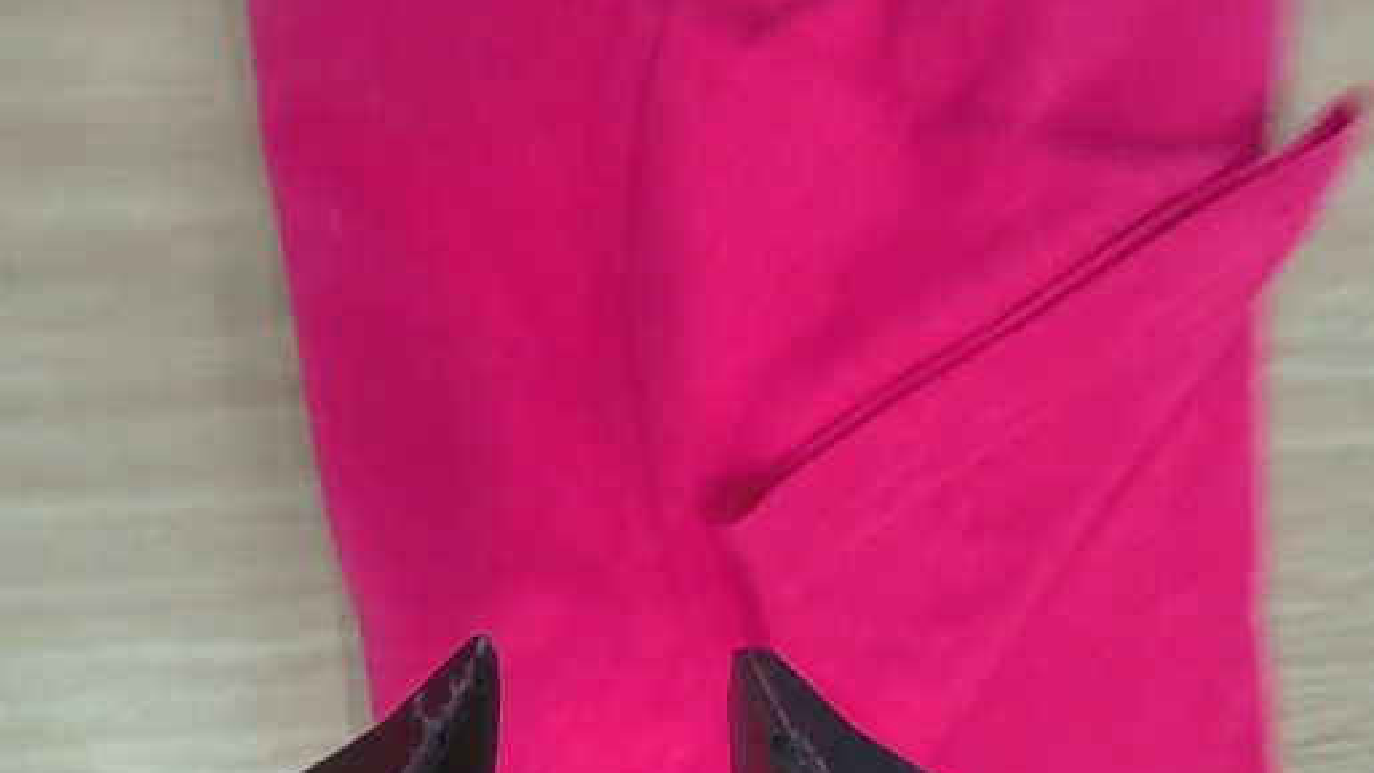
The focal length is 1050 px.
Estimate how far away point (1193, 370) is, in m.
0.26
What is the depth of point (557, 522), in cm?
23.8
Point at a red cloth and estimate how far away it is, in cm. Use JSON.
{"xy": [776, 287], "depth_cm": 23.6}
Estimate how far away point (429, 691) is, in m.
0.12
